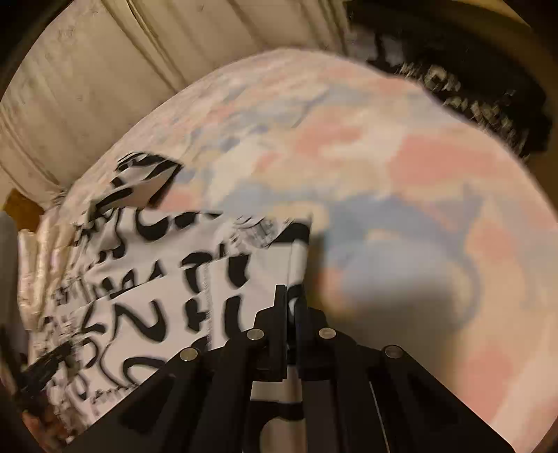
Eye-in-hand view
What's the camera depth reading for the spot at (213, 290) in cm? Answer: 15.7 centimeters
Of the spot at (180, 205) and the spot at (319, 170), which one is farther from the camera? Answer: the spot at (180, 205)
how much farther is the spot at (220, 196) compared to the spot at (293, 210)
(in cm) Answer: 4.3 centimeters
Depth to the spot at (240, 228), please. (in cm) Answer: 18.4 centimeters
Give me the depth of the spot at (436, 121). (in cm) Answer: 20.7 centimeters
